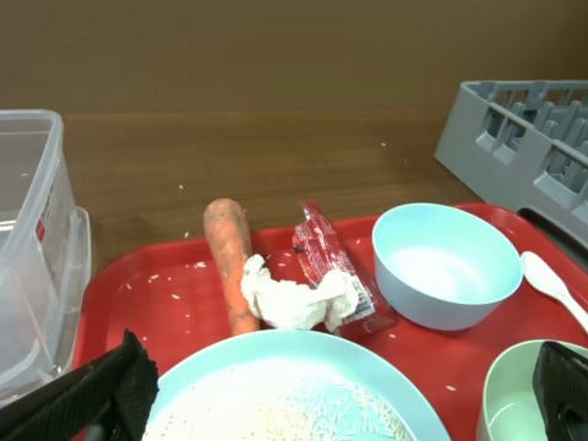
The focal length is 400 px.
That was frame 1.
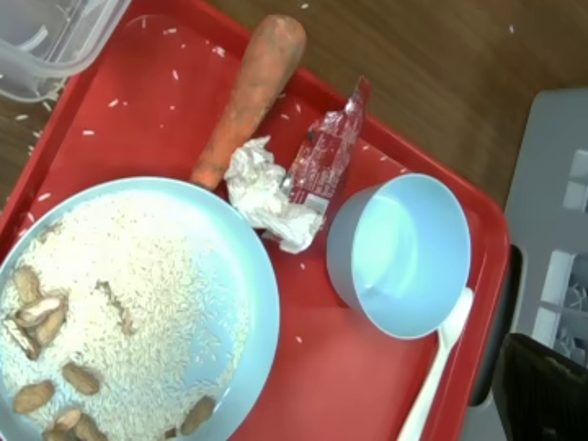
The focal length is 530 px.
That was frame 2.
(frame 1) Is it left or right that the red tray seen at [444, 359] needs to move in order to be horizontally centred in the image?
Left
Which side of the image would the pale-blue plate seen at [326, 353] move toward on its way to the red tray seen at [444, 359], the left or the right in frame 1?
Right
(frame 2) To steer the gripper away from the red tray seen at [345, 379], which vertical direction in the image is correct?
Up
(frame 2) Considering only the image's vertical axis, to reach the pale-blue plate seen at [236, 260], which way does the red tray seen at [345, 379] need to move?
Up
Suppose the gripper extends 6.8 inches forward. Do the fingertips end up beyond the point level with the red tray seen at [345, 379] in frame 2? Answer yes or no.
No
